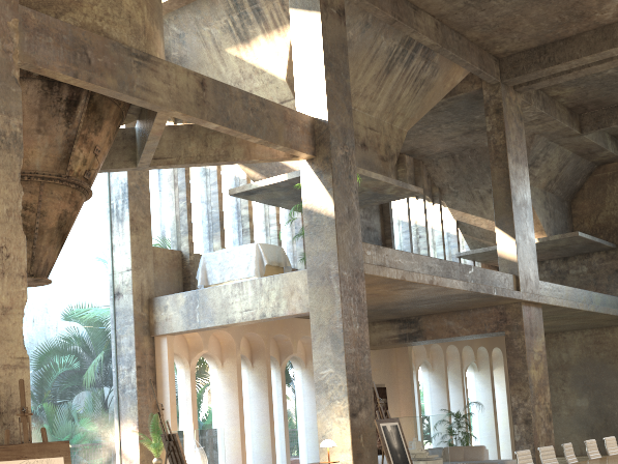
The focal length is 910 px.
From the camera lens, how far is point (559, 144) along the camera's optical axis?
2616 centimetres

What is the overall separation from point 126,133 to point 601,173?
18.5m

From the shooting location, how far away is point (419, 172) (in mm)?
26556

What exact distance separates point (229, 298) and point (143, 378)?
7.73ft

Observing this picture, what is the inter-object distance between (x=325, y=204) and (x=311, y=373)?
7.26 metres

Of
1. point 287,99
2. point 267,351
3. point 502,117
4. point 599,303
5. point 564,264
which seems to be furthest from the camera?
point 564,264

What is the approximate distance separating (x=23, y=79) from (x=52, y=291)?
49471mm

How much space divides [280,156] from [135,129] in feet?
7.66

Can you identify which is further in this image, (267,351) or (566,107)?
(566,107)

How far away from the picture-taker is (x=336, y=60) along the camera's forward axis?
15.0 meters

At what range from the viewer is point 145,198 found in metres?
17.4

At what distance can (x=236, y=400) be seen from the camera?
18050 millimetres

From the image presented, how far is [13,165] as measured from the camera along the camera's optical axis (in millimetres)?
8665

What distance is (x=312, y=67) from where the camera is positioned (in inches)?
583

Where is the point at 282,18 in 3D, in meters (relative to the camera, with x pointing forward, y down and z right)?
(16.51, -3.76, -0.49)

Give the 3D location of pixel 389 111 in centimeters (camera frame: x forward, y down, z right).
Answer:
(1981, -255, 171)

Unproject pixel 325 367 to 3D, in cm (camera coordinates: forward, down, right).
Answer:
(1391, 208, 26)

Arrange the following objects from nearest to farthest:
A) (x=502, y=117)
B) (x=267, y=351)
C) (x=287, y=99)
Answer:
1. (x=287, y=99)
2. (x=267, y=351)
3. (x=502, y=117)

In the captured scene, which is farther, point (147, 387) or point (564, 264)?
point (564, 264)

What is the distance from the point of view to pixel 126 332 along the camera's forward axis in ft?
54.5

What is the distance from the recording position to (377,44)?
60.2 ft

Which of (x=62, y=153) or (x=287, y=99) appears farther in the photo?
(x=287, y=99)

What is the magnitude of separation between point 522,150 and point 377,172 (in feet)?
13.6
